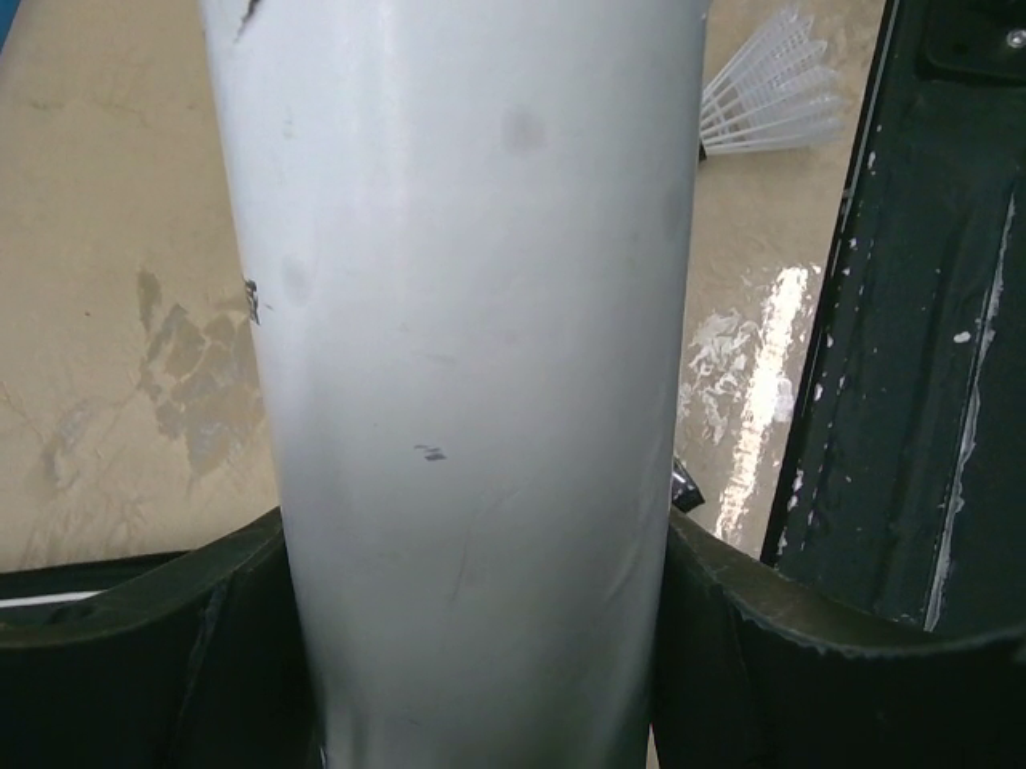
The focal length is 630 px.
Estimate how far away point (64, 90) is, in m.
0.36
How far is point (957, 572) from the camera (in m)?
0.25
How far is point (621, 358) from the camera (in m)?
0.07
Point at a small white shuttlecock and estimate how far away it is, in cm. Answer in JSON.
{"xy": [775, 100], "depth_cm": 26.0}
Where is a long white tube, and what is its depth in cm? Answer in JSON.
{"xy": [460, 175], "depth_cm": 6.1}
